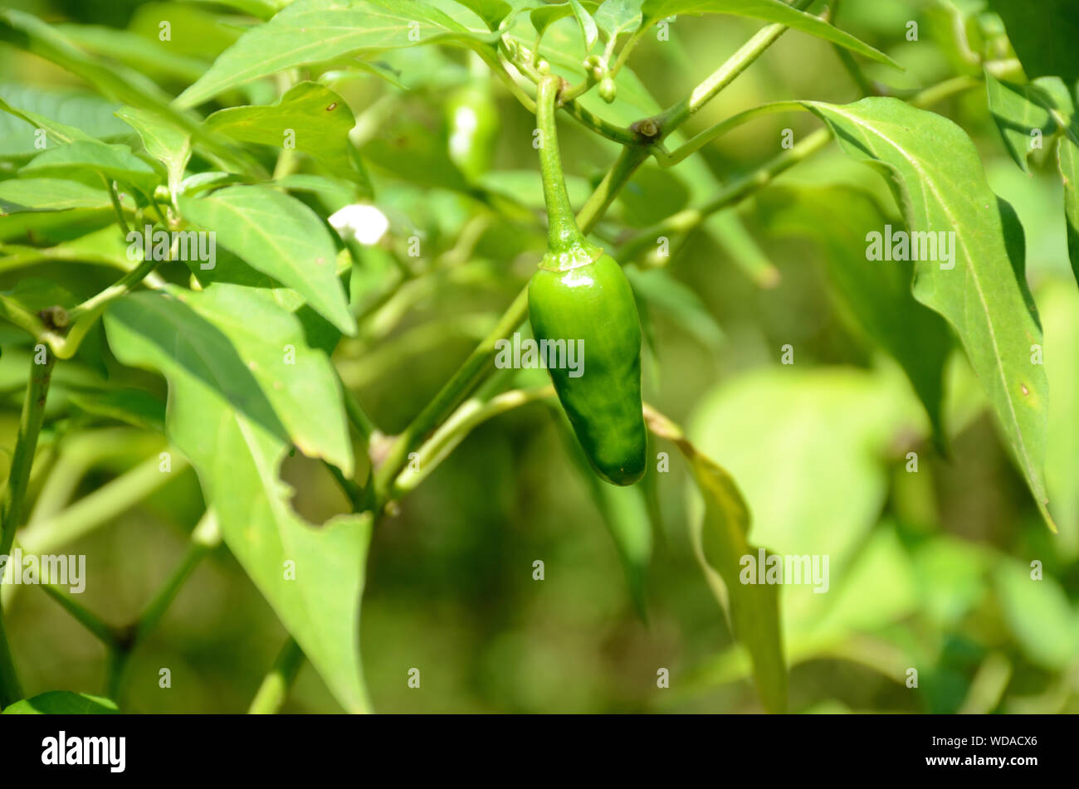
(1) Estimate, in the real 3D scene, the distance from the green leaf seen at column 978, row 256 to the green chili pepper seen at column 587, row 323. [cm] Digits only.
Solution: 6
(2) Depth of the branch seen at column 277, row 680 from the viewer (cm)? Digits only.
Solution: 25
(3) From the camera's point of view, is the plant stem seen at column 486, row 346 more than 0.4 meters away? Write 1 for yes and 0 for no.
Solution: 0
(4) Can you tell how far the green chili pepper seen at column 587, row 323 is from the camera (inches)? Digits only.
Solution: 9
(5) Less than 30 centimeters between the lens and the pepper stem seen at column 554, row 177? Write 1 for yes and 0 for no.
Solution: 1
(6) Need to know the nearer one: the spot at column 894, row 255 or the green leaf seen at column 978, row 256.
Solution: green leaf seen at column 978, row 256
